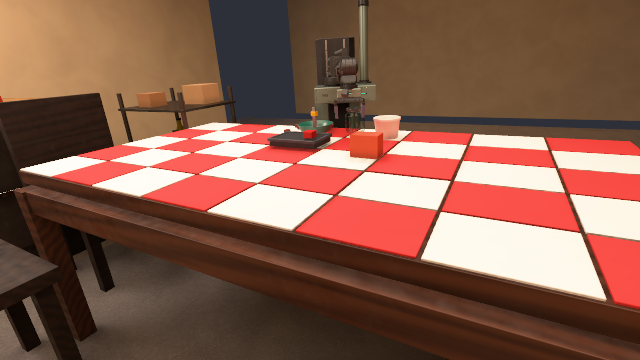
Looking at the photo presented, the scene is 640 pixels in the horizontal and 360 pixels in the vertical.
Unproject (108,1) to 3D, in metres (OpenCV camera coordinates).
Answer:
(-2.137, -1.803, 3.290)

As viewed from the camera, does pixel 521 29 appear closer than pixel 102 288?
No

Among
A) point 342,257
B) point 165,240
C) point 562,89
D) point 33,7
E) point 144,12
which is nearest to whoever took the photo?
point 342,257

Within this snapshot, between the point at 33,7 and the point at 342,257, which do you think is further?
the point at 33,7

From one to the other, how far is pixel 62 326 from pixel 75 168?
1.808 feet

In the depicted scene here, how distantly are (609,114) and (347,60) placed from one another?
5.669 metres

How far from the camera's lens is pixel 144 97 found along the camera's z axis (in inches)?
82.09

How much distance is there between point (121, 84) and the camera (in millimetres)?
3495

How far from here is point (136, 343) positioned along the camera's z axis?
136.1 cm

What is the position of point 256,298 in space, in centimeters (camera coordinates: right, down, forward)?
(-30.8, 57.6, 158.2)

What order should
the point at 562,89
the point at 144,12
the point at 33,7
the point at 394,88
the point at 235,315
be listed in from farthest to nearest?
the point at 394,88 → the point at 562,89 → the point at 144,12 → the point at 33,7 → the point at 235,315

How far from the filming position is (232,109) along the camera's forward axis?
2.198 m

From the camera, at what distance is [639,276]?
470mm

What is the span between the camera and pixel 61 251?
128.4 centimetres

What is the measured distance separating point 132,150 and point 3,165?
35.45 inches

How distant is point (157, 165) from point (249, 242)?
0.648 metres

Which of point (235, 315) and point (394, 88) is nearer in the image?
point (235, 315)

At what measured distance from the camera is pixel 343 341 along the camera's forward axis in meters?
1.310

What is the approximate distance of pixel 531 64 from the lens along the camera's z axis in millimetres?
5178

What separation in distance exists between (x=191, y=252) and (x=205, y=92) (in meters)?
1.525

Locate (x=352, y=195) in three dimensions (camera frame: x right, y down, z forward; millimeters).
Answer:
(81, 39, 814)

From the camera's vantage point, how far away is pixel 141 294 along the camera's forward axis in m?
1.661

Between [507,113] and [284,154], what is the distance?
218.88 inches
